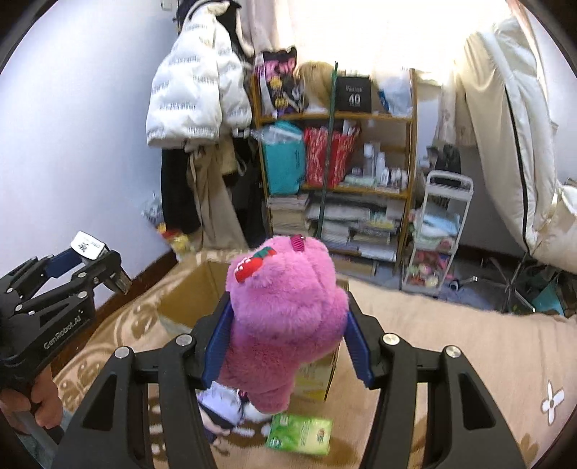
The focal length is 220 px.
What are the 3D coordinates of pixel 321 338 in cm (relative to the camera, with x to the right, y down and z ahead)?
(1.5, 4.5, 9.2)

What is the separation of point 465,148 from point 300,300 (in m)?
1.197

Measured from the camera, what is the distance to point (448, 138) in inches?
28.45

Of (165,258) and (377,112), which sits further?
(165,258)

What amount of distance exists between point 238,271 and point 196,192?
103.2cm

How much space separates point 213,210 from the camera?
1.091 m

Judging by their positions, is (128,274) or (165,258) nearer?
(128,274)

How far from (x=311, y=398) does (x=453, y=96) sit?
3.804 ft

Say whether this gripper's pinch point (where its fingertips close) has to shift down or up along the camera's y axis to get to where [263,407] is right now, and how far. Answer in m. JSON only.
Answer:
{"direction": "down", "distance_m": 0.061}

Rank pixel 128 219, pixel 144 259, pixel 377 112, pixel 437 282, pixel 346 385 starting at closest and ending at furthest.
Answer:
pixel 346 385 → pixel 377 112 → pixel 437 282 → pixel 128 219 → pixel 144 259

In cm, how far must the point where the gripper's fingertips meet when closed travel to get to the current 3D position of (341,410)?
23.0

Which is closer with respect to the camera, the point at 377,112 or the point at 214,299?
the point at 214,299

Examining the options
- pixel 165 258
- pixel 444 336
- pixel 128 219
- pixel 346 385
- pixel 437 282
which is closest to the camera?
pixel 346 385

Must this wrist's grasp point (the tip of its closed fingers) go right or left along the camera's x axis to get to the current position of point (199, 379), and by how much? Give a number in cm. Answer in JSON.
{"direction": "left", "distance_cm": 2.9}

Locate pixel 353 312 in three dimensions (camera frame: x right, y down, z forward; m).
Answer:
(0.030, 0.033, 0.093)

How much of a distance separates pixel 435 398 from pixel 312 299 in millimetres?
66

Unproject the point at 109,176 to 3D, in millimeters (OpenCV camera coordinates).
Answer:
(-896, -316, 822)

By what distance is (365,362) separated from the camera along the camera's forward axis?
0.067 m

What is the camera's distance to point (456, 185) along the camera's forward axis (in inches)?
23.42

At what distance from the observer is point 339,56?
73.6 centimetres

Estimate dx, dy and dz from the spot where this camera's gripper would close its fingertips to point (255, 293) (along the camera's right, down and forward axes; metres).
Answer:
(-0.014, -0.014, -0.039)

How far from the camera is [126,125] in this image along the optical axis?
81.8 cm

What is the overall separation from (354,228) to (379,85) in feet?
2.197

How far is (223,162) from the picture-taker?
3.284 feet

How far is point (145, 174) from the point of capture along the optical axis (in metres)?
1.000

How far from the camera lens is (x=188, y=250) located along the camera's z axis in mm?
1130

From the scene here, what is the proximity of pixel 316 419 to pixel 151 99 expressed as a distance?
0.991m
